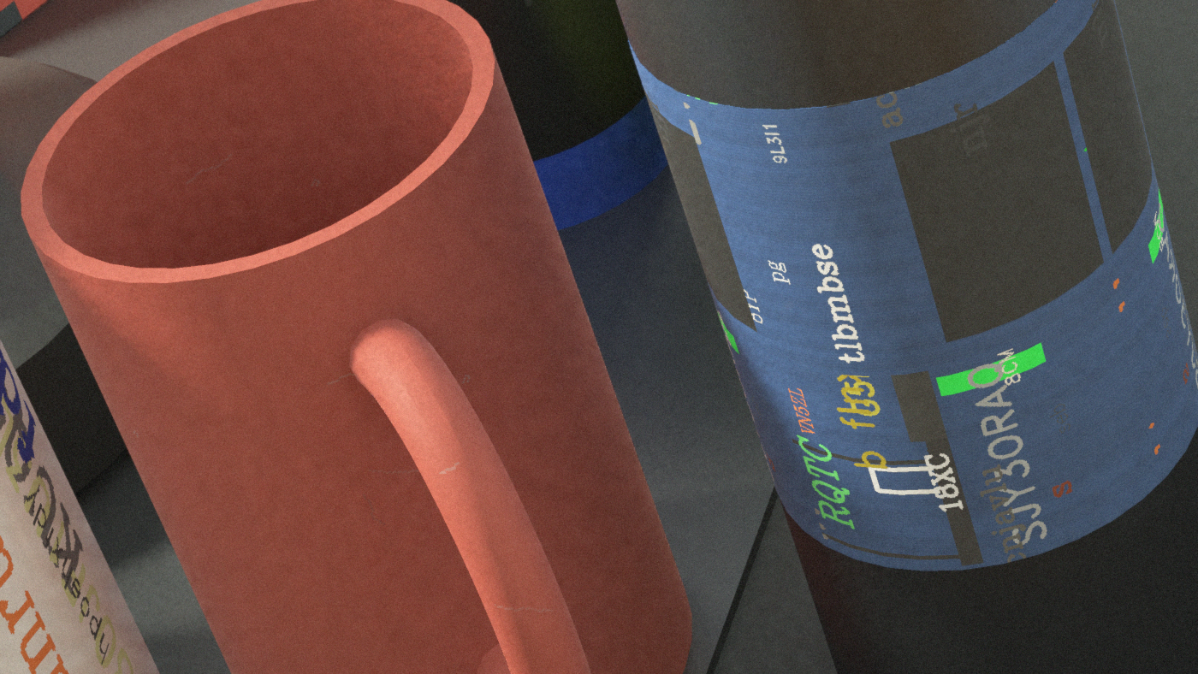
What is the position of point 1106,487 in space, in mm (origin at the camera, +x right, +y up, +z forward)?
(66, -20, 475)

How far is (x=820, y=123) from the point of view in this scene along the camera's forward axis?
0.438 m

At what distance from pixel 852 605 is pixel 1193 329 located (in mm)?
102

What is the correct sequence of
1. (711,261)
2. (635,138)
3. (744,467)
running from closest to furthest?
(711,261), (744,467), (635,138)

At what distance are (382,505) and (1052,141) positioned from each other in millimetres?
105

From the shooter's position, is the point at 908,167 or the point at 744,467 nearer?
the point at 908,167

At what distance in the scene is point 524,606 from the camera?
1.504 feet

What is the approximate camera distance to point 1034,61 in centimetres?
44.0

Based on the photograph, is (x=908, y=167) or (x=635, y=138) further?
(x=635, y=138)

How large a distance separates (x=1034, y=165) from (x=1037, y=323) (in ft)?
0.074

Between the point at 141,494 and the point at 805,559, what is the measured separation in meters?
0.150

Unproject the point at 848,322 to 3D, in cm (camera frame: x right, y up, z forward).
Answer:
(3.1, 0.2, 45.7)

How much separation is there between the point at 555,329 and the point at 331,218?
0.054 meters

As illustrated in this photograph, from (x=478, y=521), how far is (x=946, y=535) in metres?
0.064

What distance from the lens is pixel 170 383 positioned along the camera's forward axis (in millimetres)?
480

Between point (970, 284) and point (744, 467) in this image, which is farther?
point (744, 467)

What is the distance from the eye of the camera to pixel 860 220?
446 mm

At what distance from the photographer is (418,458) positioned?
457 mm

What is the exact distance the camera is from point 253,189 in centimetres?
53.2

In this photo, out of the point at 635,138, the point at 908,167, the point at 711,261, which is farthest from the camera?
the point at 635,138

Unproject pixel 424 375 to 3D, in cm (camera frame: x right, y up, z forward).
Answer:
(-2.2, -0.5, 46.0)

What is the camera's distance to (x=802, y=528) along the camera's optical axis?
495 millimetres

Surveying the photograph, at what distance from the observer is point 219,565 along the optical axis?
1.653ft
